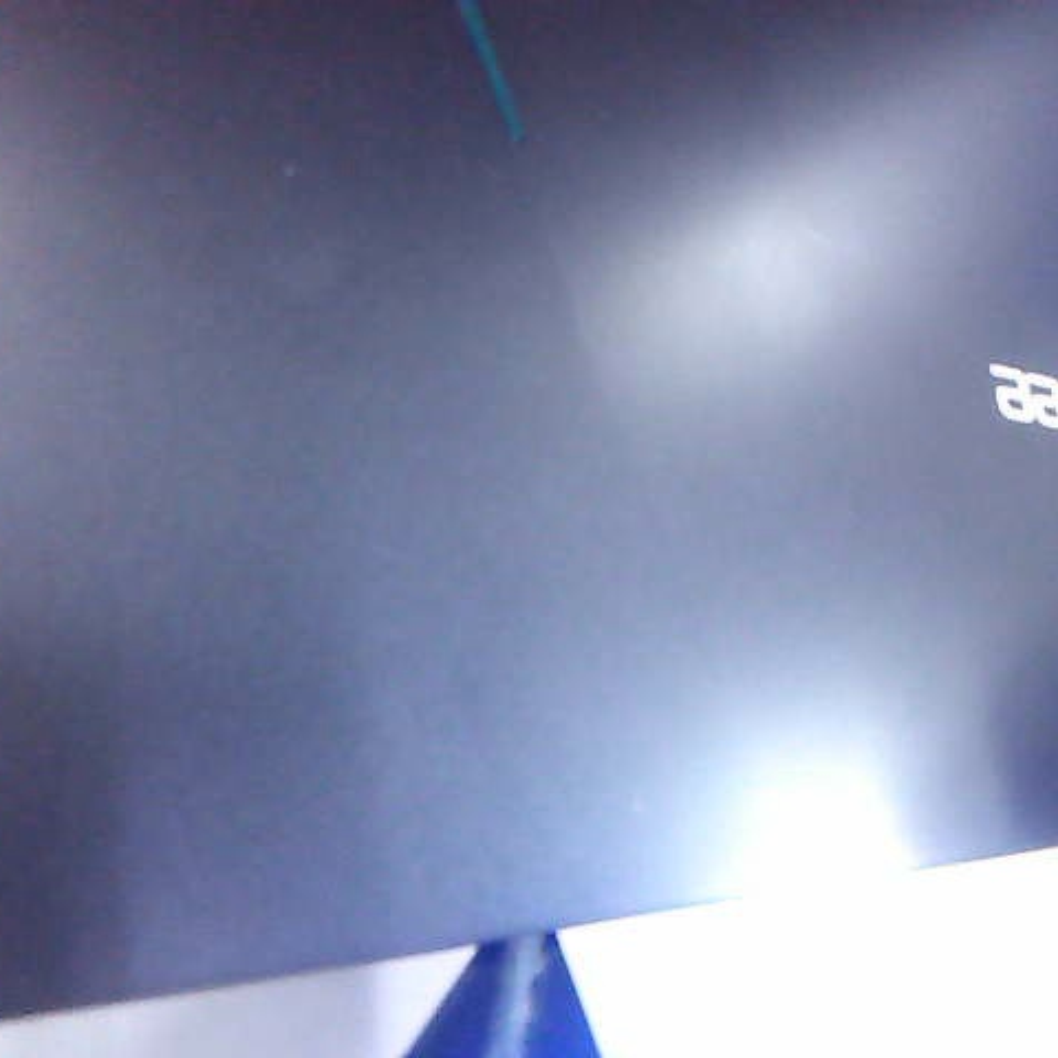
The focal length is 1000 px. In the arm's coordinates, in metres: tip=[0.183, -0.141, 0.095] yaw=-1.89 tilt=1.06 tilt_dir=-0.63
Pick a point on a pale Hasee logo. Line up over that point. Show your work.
Pale Hasee logo: at (1030, 397)
Going straight down, the gripper lands at: (522, 932)
Gap right in the picture ≈ 0.084 m
Gap up in the picture ≈ 0.088 m
Picture right, in the arm's axes = (cos(yaw), sin(yaw)) = (cos(-1.89), sin(-1.89)) = (-0.314, -0.949)
Picture up, in the arm's axes = (-sin(yaw), cos(yaw)) = (0.949, -0.314)
Move = gap right × picture right + gap up × picture up = 0.084 × (-0.314, -0.949) + 0.088 × (0.949, -0.314) = (0.057, -0.107) m
Goal = tip + move = (0.183, -0.141) + (0.057, -0.107) = (0.240, -0.248) m
Length of the move = √(0.057² + (-0.107)²) = 0.121 m
Lined up already (within 0.02 m)? 0.121 ≥ 0.02, so no
